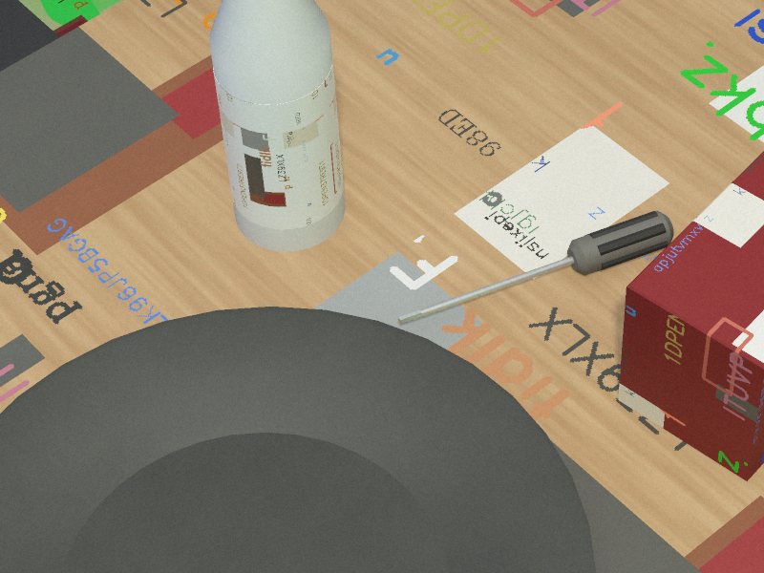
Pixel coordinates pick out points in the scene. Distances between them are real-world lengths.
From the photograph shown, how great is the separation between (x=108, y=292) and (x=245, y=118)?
0.108 metres

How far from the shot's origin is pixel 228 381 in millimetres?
859

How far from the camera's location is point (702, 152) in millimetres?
945

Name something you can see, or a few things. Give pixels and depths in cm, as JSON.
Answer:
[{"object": "screwdriver", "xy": [584, 255], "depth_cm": 88.8}]

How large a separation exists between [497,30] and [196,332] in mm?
238

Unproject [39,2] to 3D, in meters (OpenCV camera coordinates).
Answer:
(-0.372, -0.309, 2.246)

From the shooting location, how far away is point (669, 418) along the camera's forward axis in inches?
32.98

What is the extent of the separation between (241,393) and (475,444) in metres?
0.101

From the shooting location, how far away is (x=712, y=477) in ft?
2.723

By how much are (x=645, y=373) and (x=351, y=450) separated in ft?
0.403

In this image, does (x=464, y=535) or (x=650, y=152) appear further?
(x=650, y=152)

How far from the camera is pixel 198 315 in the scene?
0.873 metres

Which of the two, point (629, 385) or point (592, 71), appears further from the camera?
point (592, 71)

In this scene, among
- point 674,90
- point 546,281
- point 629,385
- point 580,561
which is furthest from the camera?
point 674,90

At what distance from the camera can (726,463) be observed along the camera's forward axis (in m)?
0.830

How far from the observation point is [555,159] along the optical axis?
94.6 cm

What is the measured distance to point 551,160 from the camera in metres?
0.946

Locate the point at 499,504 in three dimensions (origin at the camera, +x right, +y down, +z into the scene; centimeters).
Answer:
(4.6, 8.6, 81.3)
